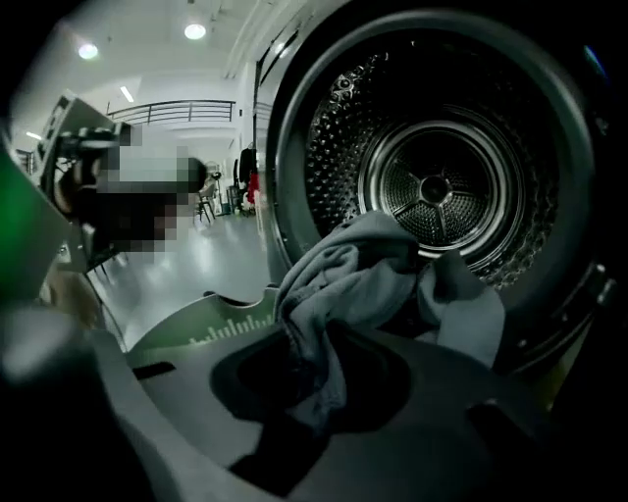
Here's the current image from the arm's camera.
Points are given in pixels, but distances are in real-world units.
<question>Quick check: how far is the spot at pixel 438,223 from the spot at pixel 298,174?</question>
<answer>49.4 cm</answer>
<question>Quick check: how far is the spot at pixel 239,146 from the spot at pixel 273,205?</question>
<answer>461.0 cm</answer>
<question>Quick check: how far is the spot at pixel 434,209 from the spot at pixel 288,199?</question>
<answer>49.5 cm</answer>
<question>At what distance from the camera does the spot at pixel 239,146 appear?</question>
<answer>341.6 cm</answer>
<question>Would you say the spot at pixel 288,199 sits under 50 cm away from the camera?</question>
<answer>yes</answer>
